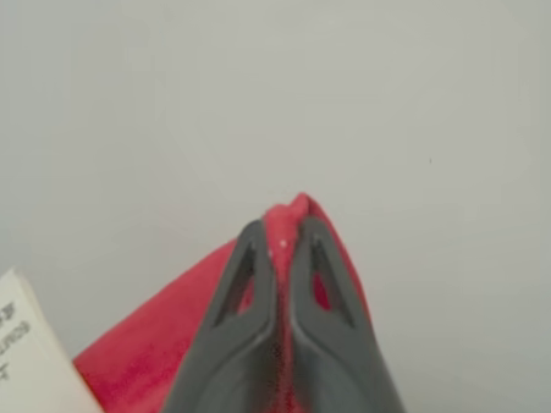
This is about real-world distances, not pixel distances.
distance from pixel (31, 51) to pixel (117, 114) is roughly 0.085 meters
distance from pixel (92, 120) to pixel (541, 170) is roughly 0.356 meters
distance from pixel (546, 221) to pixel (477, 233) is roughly 0.052 meters
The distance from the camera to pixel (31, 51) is 0.494 meters.
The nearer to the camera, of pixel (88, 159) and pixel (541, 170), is pixel (541, 170).
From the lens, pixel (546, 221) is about 0.442 meters away.
